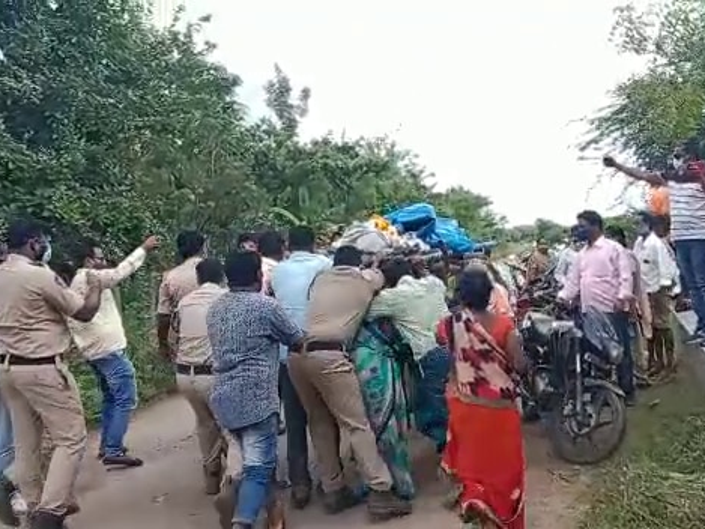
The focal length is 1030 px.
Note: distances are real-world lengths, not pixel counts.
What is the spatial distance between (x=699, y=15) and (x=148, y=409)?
10165 mm

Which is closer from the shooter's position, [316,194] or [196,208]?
[196,208]

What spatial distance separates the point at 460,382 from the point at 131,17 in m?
11.9

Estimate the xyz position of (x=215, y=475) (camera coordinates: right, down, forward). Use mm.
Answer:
(-944, 1460, 7157)

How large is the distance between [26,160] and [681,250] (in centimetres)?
817

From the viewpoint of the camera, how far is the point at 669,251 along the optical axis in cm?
959

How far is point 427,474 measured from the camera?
739 cm

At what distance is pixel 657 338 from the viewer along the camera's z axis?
958cm

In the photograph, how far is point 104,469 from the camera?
818 centimetres

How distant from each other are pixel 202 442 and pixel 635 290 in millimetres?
3617

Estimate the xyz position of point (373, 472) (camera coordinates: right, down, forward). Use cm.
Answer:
(13, 130, 644)

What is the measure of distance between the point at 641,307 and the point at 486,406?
4222 mm

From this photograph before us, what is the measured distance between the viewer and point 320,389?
6.52 m

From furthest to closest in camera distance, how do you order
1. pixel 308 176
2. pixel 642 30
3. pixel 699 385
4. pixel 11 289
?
pixel 308 176, pixel 642 30, pixel 699 385, pixel 11 289

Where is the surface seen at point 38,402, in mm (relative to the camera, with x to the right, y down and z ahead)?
(-1852, 812, 6158)

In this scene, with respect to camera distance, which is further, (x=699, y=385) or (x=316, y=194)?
(x=316, y=194)

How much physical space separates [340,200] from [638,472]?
1473 centimetres

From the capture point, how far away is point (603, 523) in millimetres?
5498

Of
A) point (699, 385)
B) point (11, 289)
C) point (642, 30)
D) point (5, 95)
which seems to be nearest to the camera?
point (11, 289)

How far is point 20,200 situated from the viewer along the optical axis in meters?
12.5

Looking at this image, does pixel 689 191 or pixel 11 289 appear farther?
pixel 689 191

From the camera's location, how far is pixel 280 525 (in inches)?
247

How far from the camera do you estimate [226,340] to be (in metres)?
5.86
